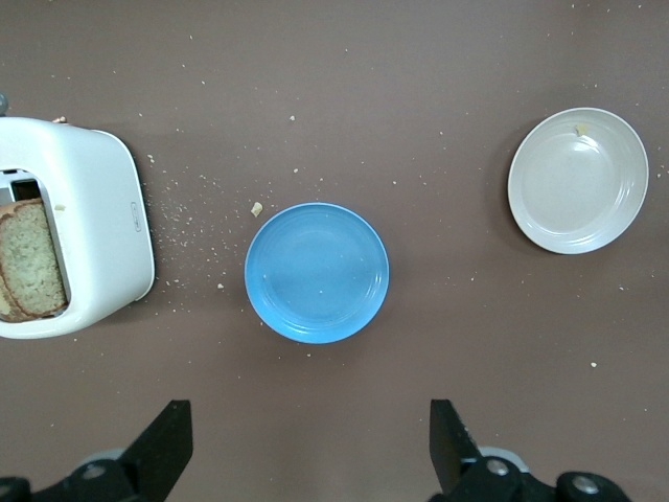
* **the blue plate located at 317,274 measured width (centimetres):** 19.8
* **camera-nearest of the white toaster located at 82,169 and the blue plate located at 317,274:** white toaster
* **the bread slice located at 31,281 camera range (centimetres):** 38.7
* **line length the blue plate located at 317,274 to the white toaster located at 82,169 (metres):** 0.307
